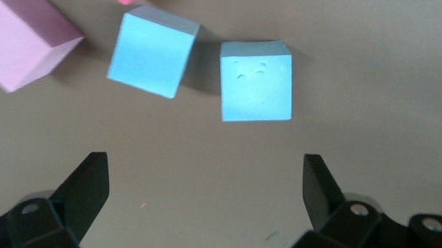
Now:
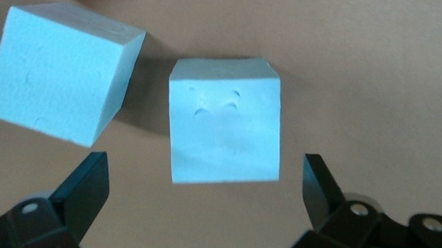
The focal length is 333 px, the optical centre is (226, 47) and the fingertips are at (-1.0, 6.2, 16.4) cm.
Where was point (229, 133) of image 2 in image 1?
[259, 90]
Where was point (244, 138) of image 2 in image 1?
[268, 93]
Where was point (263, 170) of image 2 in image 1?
[280, 114]
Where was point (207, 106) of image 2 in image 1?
[245, 72]
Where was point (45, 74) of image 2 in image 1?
[145, 54]
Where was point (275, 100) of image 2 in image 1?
[288, 69]
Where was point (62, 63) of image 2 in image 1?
[156, 47]
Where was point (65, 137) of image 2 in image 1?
[157, 92]
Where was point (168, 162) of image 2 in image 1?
[220, 108]
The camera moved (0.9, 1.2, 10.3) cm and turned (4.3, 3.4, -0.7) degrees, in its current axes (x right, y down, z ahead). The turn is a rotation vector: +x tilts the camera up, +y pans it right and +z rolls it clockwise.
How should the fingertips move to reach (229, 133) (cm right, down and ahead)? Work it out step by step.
Match in image 1: (259, 90)
Lens distortion: small
Without the rotation = (259, 90) rotated by (-4.3, -3.4, 0.7) degrees = (239, 116)
Disparity in y = 116 − 133 = -17 px
Pixels from centre = 116 − 47 = 69 px
Depth = (focal length × move down − pixels from centre × move ahead) ÷ disparity = (333 × 1.2 − 69 × 10.3) ÷ (-17) = (399.6 − 710.7) ÷ (-17) = -311.1 ÷ (-17) = 18.3 cm
Right of the camera = (x − centre x) × depth ÷ focal length = (229 − 226) × 18.3 ÷ 333 = 0.2 cm
Down from the camera = (y − centre y) × depth ÷ focal length = (133 − 47) × 18.3 ÷ 333 = 4.7 cm
From the fingertips = (right, down, depth) − fingertips = (0.2, 4.7, 18.3) − (-1.0, 6.2, 16.4) = (1.2, -1.5, 1.9) cm
Would closing now pinch that exact spot? no
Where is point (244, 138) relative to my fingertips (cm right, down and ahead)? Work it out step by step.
Match in image 1: (268, 93)
Lens distortion: small
Without the rotation = (268, 93) rotated by (-4.3, -3.4, 0.7) degrees = (248, 119)
Disparity in y = 119 − 138 = -19 px
Pixels from centre = 119 − 47 = 72 px
Depth = (focal length × move down − pixels from centre × move ahead) ÷ disparity = (333 × 1.2 − 72 × 10.3) ÷ (-19) = (399.6 − 741.6) ÷ (-19) = -342 ÷ (-19) = 18.0 cm
Right of the camera = (x − centre x) × depth ÷ focal length = (244 − 226) × 18.0 ÷ 333 = 1.0 cm
Down from the camera = (y − centre y) × depth ÷ focal length = (138 − 47) × 18.0 ÷ 333 = 4.9 cm
From the fingertips = (right, down, depth) − fingertips = (1.0, 4.9, 18.0) − (-1.0, 6.2, 16.4) = (2.0, -1.3, 1.6) cm
Would closing now pinch that exact spot? no
